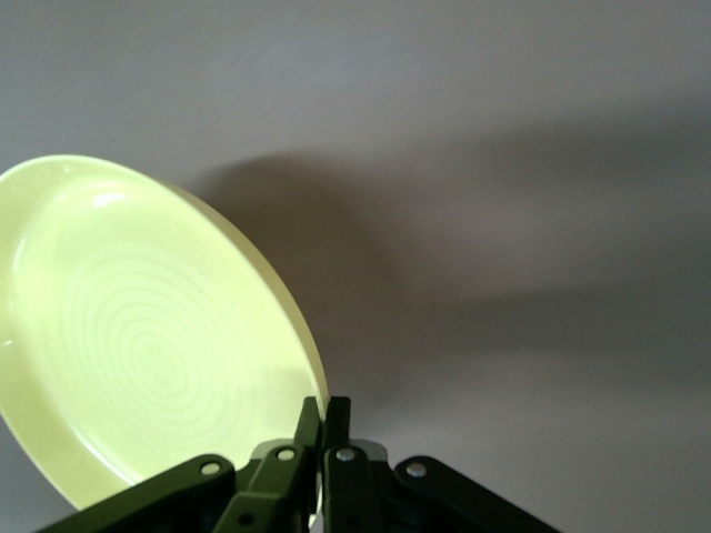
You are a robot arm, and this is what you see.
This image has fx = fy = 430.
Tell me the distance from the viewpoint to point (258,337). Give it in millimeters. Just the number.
169
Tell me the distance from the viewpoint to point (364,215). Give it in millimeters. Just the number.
234
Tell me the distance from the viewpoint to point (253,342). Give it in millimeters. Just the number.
170
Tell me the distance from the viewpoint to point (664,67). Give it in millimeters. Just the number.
182
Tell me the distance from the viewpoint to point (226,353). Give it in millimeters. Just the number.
180
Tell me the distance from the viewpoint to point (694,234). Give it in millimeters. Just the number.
202
